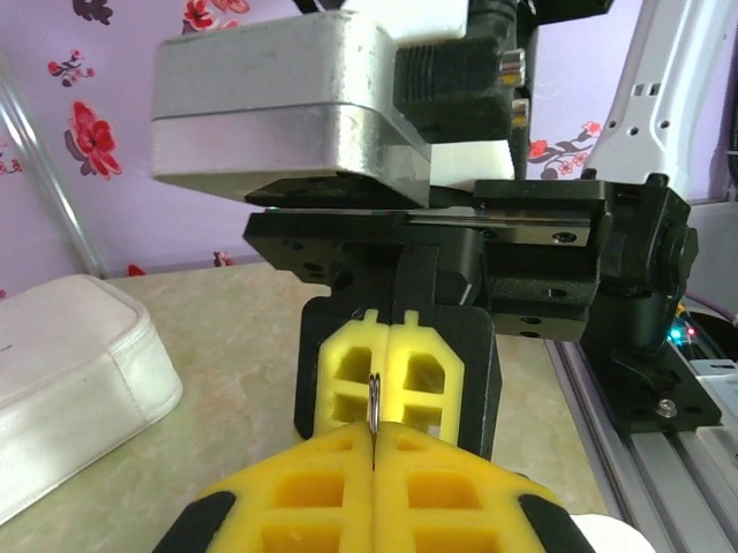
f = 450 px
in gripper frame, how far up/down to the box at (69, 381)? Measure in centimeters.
Down 17.3 centimetres.
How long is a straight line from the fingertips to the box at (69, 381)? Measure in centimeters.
35.5 centimetres.
